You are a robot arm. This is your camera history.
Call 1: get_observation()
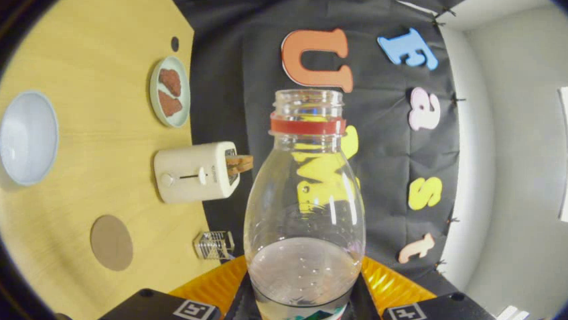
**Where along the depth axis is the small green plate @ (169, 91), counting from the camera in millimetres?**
507 mm

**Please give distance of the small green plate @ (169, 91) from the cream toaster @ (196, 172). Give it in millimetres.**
291 mm

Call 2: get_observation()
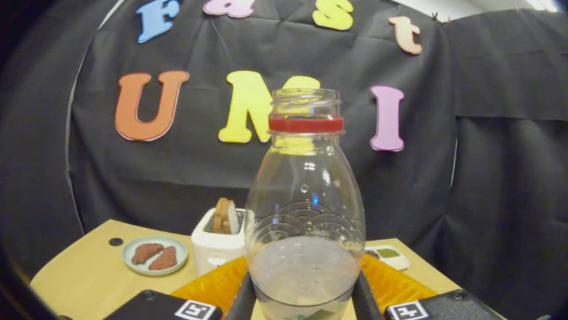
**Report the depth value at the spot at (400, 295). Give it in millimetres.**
70 mm

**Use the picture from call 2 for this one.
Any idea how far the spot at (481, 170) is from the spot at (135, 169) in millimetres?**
1462 mm

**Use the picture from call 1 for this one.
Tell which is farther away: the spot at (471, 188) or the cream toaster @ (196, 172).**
the spot at (471, 188)

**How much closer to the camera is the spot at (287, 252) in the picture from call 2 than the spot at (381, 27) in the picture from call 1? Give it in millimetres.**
745 mm

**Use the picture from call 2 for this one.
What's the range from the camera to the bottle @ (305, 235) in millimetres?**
83 mm

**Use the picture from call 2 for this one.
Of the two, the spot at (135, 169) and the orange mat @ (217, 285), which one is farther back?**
the spot at (135, 169)

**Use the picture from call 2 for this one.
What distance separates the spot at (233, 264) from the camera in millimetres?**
116 mm

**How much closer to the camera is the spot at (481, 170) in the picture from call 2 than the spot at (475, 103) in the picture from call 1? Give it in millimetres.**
405 mm

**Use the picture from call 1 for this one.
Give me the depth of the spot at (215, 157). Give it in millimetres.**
418 mm

